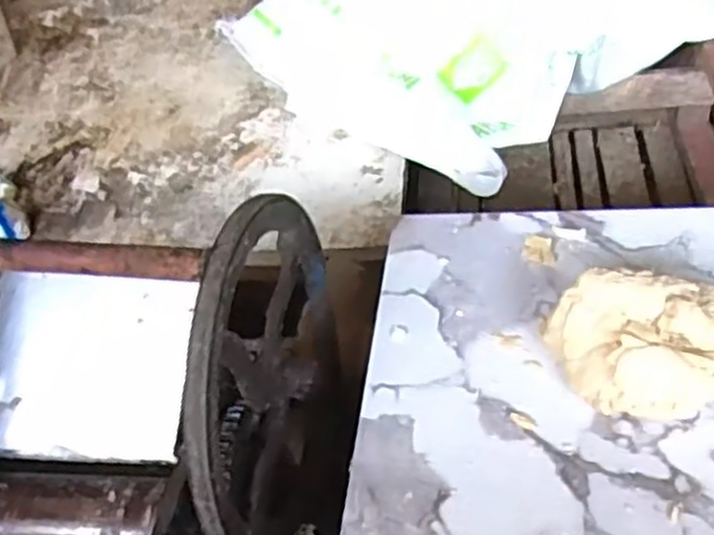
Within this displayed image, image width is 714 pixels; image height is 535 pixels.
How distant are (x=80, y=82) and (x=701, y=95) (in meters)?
0.951

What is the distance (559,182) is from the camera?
1192mm

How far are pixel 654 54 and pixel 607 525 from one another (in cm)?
78.6

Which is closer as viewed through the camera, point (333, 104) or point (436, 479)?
point (436, 479)

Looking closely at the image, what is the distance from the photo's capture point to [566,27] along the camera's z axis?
37.32 inches

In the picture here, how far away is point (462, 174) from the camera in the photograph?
3.057 feet

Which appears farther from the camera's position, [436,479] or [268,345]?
[268,345]

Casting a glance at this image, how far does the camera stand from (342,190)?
1.005 meters

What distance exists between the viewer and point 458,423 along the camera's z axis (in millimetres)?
509

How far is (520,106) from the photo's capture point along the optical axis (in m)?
0.987

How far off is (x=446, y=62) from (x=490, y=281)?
51.1 cm

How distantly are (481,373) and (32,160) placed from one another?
2.773 ft

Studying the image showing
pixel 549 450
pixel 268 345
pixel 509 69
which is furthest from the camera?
pixel 509 69

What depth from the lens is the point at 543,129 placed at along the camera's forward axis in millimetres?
986

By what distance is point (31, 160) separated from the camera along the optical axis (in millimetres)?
1151

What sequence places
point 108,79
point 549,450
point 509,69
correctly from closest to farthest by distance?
point 549,450 < point 509,69 < point 108,79

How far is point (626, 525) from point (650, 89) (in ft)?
2.731

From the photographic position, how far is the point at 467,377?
53.4cm

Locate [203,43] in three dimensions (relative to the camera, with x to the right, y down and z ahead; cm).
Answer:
(-23.8, -36.2, 130.5)

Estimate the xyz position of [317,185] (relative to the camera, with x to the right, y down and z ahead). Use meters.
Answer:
(-0.044, -0.106, 1.019)

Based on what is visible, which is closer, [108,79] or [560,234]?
[560,234]

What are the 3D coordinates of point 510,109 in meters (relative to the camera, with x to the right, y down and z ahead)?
(0.206, -0.206, 0.990)

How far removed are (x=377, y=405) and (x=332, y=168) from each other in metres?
0.559
